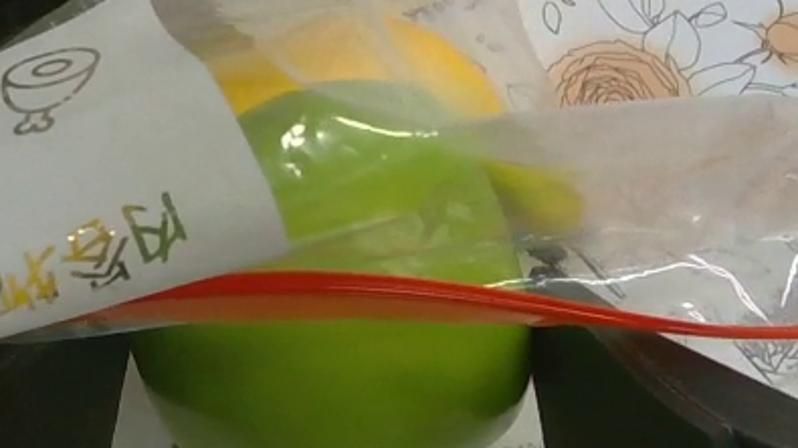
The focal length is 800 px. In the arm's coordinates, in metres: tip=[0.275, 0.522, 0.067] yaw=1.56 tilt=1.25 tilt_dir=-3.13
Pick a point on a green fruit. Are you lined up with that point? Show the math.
Green fruit: at (328, 340)
Where the gripper would land, going straight down: (330, 288)
Offset right in the picture ~ 0.002 m
Offset up in the picture ~ -0.016 m
Picture right, in the arm's axes = (cos(yaw), sin(yaw)) = (cos(1.56), sin(1.56)) = (0.011, 1.000)
Picture up, in the arm's axes = (-sin(yaw), cos(yaw)) = (-1.000, 0.011)
Move = offset right * picture right + offset up * picture up = 0.002 * (0.011, 1.000) + (-0.016) * (-1.000, 0.011) = (0.016, 0.002) m
Goal = tip + move = (0.275, 0.522) + (0.016, 0.002) = (0.291, 0.524) m
Distance to move = sqrt(0.016**2 + 0.002**2) = 0.016 m
Lined up (within 0.02 m)? 0.016 < 0.02, so yes
